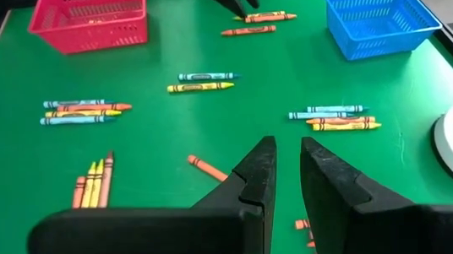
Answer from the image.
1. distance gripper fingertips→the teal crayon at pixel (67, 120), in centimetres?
35.7 cm
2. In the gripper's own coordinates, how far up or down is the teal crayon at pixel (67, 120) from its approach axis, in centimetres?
8.5 cm down
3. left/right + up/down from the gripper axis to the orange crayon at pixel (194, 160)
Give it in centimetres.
9.6 cm to the left, 12.1 cm down
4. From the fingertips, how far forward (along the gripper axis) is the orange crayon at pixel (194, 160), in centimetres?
18.6 cm
